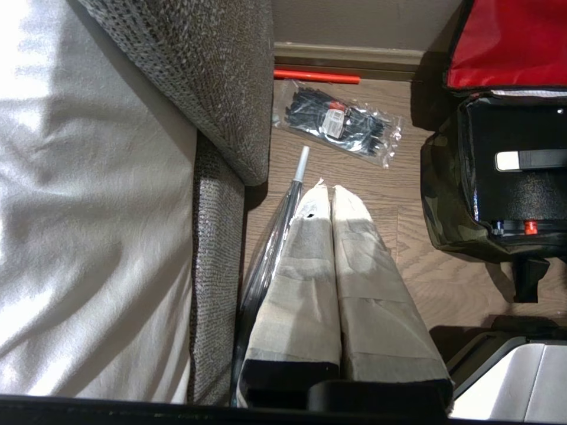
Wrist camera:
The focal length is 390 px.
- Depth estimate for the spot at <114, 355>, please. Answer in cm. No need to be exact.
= 21
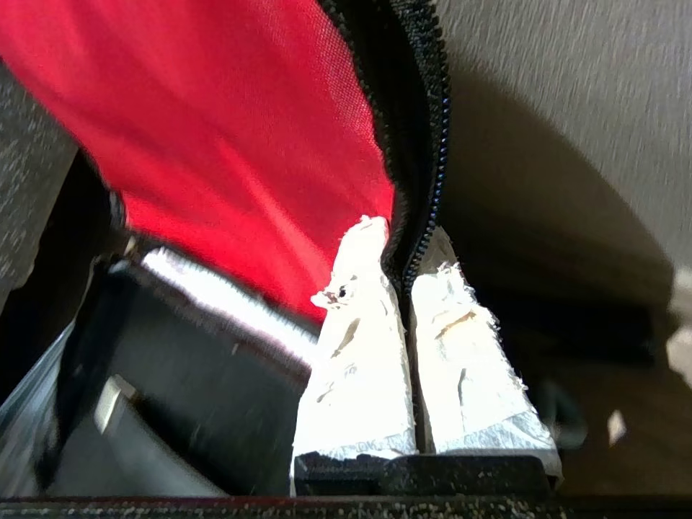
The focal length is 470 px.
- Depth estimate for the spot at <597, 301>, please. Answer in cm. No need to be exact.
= 27
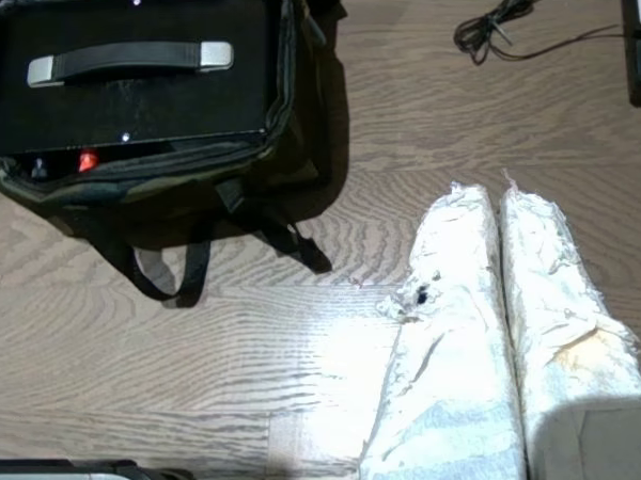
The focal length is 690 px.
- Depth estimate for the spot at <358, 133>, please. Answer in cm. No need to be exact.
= 81
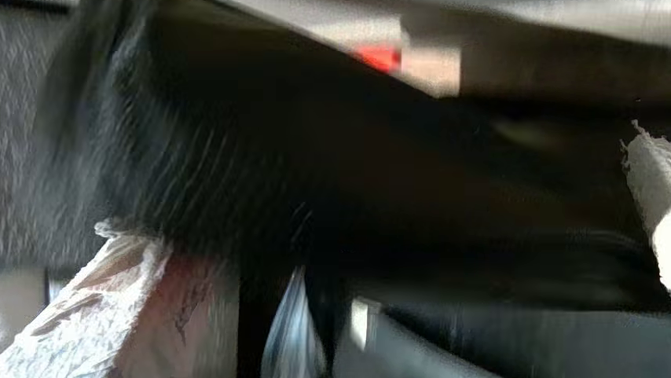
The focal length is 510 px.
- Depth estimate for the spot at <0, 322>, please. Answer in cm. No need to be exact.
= 59
